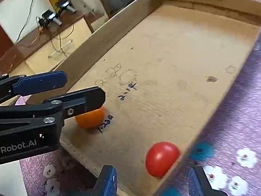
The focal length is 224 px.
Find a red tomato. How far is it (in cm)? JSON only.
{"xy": [162, 158], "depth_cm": 18.3}
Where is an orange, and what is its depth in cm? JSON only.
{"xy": [91, 118], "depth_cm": 23.5}
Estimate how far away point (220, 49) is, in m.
0.279
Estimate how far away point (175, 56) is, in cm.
28.9
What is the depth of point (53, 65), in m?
1.660
